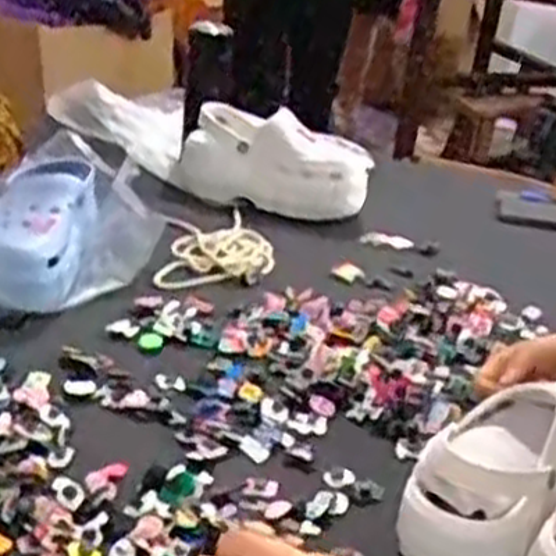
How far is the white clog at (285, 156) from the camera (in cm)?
138.5
